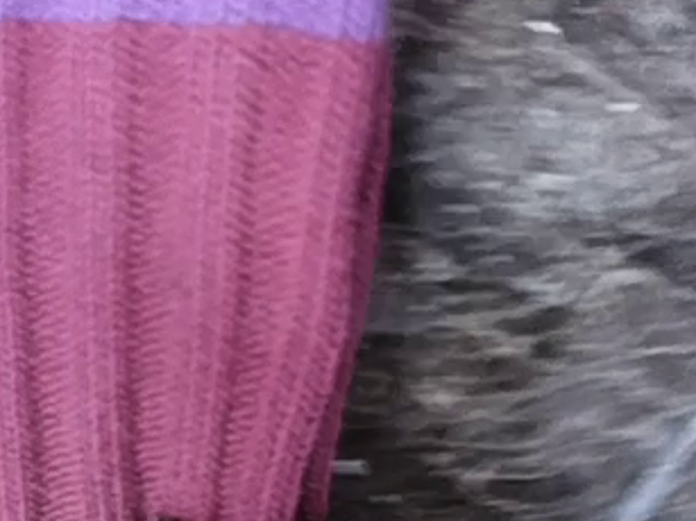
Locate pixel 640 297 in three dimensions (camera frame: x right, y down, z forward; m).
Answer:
(0.032, 0.004, 0.082)

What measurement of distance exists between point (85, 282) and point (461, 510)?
1.99 inches

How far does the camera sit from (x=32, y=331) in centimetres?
7.5

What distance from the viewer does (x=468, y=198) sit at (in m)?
0.081

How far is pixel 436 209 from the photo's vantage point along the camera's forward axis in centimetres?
8.2

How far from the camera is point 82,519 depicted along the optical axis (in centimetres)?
7.9

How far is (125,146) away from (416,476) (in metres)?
0.049

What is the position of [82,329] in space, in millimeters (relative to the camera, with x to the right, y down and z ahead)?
(-27, 7, 75)

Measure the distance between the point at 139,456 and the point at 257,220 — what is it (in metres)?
0.028

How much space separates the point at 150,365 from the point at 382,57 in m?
0.038

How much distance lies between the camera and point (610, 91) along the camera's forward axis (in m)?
0.078

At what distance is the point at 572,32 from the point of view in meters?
0.077

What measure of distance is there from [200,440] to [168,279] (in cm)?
1.7

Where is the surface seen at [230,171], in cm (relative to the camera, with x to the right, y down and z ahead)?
(-1.1, -0.8, 7.1)

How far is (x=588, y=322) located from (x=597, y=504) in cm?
2.3

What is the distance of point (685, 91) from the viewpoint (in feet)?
0.254

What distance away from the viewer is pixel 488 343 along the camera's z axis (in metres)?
0.084

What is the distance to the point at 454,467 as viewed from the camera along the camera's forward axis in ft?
0.287
